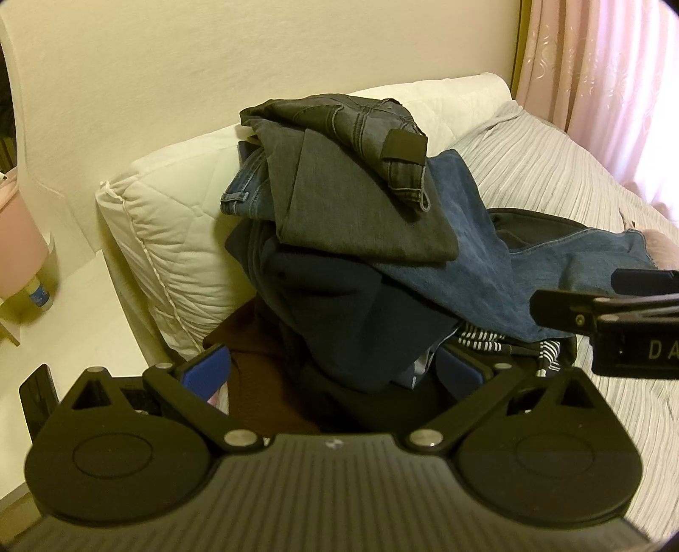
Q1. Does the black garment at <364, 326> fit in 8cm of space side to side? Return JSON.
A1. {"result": false}

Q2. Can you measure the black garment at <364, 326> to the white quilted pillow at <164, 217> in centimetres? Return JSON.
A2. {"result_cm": 32.5}

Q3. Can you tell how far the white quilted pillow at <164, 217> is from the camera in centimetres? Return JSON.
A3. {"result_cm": 40.8}

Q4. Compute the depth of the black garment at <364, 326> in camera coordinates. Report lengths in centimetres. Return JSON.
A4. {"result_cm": 32.8}

